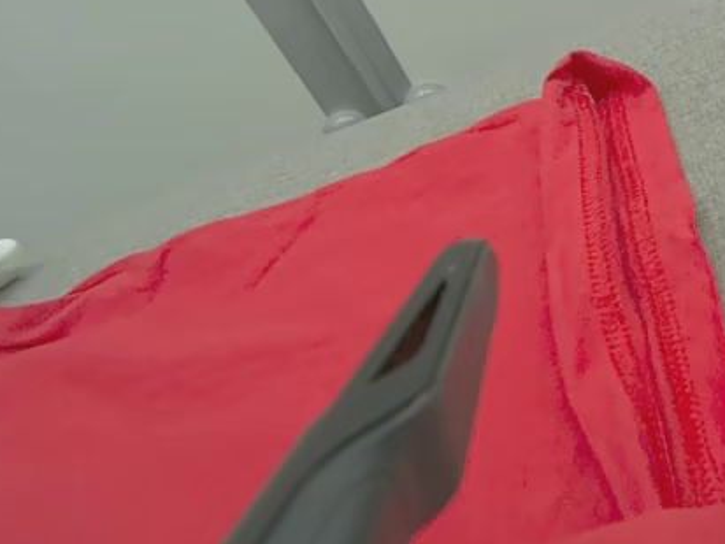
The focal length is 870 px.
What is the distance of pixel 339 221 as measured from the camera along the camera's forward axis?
0.955 ft

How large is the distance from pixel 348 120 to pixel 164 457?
19.02 inches

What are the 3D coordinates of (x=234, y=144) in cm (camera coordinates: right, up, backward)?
(-9.7, 10.1, -73.6)

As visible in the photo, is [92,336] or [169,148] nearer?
[92,336]

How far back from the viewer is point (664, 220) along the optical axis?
20.6cm

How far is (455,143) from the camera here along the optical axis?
0.287m

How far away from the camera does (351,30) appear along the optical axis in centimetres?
65.3

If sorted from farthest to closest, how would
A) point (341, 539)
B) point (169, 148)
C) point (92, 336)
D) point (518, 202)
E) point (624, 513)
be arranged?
point (169, 148)
point (92, 336)
point (518, 202)
point (624, 513)
point (341, 539)

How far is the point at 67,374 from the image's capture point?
0.974ft

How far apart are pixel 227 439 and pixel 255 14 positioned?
18.95 inches

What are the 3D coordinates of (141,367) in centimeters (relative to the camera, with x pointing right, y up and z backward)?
(-5.9, -2.6, -27.7)

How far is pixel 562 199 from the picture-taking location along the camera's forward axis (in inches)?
8.90

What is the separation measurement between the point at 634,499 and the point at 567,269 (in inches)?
2.62

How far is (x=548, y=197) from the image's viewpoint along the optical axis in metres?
0.233

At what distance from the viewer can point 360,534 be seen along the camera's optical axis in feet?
0.253

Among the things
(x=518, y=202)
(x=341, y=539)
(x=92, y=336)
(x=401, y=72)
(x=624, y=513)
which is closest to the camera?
(x=341, y=539)

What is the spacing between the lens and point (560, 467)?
174mm

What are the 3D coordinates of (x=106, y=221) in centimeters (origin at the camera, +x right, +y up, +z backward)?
(-10.7, 2.3, -42.4)

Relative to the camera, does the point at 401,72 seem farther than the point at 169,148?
No

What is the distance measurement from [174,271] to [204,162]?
17.53 inches

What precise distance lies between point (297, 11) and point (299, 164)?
1.024ft

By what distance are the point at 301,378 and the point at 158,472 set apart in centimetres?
3.9

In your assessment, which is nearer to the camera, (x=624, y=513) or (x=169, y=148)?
(x=624, y=513)
